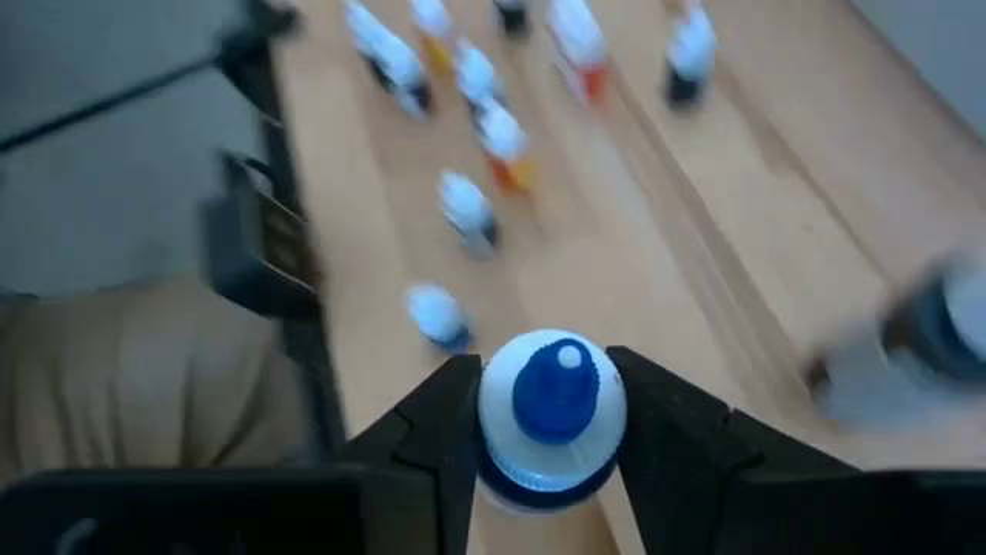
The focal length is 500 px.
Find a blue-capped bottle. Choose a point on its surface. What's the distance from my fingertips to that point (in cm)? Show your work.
Where the fingertips would meet: at (544, 365), depth ≈ 10.9 cm
Blue-capped bottle: at (552, 398), depth ≈ 7.9 cm
Forward = object depth - fingertip depth = 7.9 - 10.9 = -3.0 cm
Right of the fingertips ≈ -0.2 cm
Down from the fingertips ≈ 0.0 cm
Total distance = √(forward² + right² + down²) = √((-3.0)² + (-0.2)² + 0.0²) = 3.0 cm
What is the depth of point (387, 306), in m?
0.240
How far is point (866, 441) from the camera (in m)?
0.179
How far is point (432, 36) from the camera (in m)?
0.271
